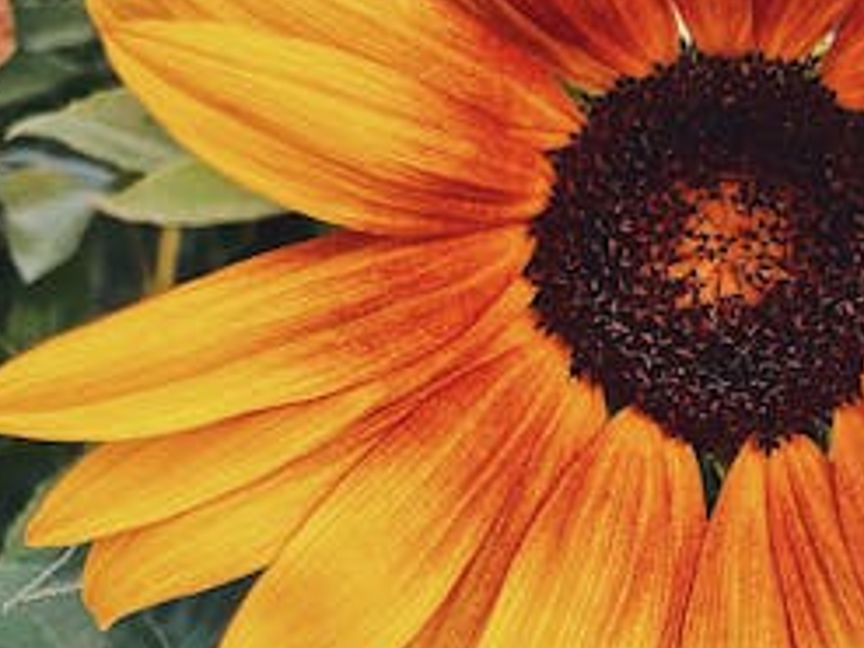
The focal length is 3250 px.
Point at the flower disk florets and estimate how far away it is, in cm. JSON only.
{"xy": [722, 250], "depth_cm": 35.7}
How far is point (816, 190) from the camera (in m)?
0.347
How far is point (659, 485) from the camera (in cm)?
34.4
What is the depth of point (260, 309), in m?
0.319
